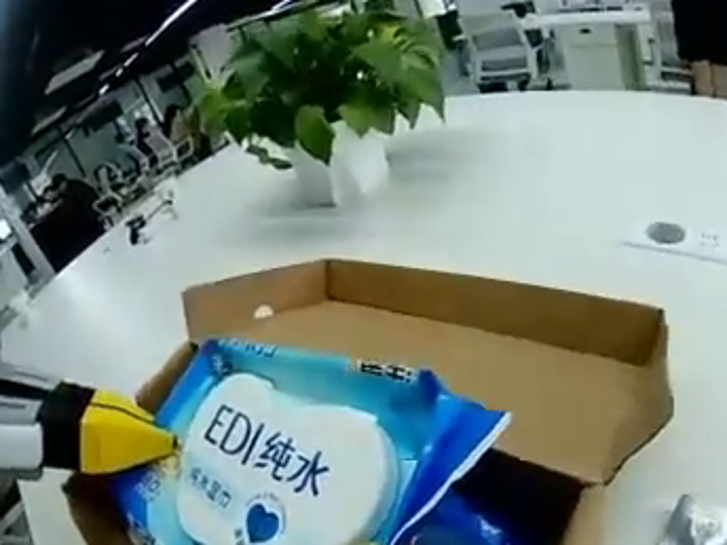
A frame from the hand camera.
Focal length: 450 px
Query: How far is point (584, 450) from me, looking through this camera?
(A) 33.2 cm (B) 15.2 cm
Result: B
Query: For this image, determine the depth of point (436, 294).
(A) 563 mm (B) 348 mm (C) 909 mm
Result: B
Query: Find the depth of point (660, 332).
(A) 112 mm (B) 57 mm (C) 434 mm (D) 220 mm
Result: D
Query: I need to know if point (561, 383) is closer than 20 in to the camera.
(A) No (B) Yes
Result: B
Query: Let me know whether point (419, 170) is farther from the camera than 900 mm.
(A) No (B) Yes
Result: A
